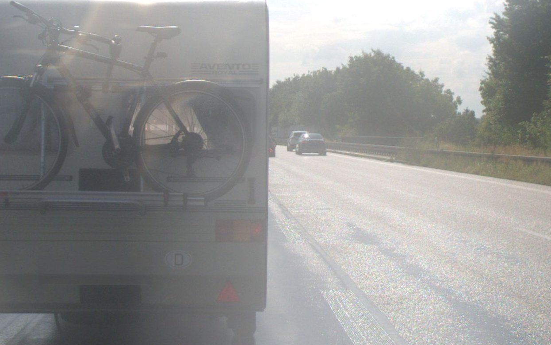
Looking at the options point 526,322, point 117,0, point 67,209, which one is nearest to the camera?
point 67,209

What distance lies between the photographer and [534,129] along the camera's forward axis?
216 feet

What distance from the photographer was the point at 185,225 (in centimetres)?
912

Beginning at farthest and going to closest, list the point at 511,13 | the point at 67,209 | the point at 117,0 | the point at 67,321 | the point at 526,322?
the point at 511,13 → the point at 526,322 → the point at 117,0 → the point at 67,321 → the point at 67,209

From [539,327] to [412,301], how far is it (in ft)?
6.84

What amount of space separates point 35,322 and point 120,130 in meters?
1.36

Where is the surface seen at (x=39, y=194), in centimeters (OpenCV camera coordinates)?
(-140, 13, 899)

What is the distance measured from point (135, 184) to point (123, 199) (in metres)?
0.12

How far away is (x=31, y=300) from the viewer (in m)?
9.20

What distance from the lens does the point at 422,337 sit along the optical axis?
11104mm

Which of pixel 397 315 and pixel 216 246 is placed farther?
pixel 397 315

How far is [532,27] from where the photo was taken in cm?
7072

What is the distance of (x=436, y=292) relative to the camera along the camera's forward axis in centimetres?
1465

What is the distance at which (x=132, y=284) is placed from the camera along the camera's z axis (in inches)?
361

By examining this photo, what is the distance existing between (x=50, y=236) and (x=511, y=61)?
6587cm

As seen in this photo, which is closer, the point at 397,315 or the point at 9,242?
the point at 9,242

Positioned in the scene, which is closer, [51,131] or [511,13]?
[51,131]

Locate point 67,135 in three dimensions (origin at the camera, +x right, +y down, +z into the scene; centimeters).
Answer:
(-122, -21, 890)

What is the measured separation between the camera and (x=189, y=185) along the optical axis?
905 centimetres

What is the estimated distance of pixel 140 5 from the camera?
9479 millimetres

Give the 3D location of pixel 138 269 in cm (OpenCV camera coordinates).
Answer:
(-84, 59, 924)

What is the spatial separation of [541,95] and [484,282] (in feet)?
183

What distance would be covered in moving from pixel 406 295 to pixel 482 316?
1591 mm
